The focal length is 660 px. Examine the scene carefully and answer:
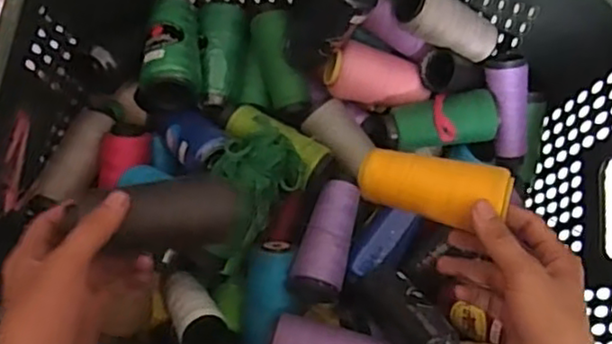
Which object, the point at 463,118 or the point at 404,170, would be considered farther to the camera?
the point at 463,118

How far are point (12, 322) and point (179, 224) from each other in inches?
4.92

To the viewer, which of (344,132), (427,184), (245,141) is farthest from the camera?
(344,132)

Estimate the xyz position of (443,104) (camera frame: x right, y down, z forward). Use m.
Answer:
(0.137, -0.067, 0.646)

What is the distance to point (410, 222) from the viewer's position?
2.110 ft

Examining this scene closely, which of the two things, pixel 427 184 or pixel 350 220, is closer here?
pixel 427 184

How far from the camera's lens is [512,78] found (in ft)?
2.132

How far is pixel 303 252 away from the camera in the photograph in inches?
24.12

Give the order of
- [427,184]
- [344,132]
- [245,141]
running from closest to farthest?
[427,184], [245,141], [344,132]

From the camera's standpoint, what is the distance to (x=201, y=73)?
652 mm

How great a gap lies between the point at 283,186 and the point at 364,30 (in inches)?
7.31

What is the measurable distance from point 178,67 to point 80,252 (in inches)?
9.64

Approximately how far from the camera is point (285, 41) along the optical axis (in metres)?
0.654

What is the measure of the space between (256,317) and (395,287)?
129mm

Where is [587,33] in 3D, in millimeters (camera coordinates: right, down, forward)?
(275, -135, 615)

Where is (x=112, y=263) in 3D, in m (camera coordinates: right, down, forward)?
(-0.139, 0.066, 0.509)

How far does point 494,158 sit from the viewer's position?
689 mm

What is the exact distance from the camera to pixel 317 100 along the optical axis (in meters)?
0.678

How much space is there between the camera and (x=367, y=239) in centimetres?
64.4

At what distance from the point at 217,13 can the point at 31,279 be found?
1.176 ft

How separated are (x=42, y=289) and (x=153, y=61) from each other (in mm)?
268

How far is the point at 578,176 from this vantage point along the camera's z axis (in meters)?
0.651
